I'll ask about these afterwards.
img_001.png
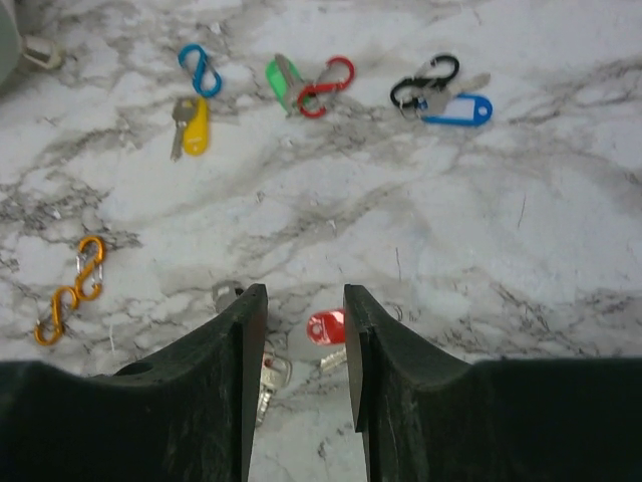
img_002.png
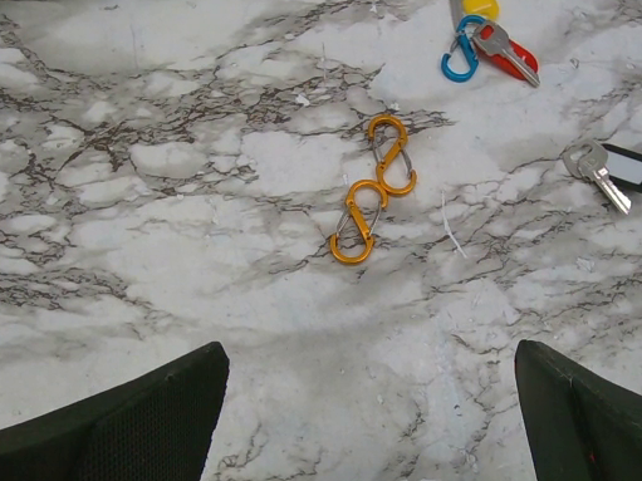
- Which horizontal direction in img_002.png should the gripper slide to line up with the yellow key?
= right
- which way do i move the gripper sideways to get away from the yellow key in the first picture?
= right
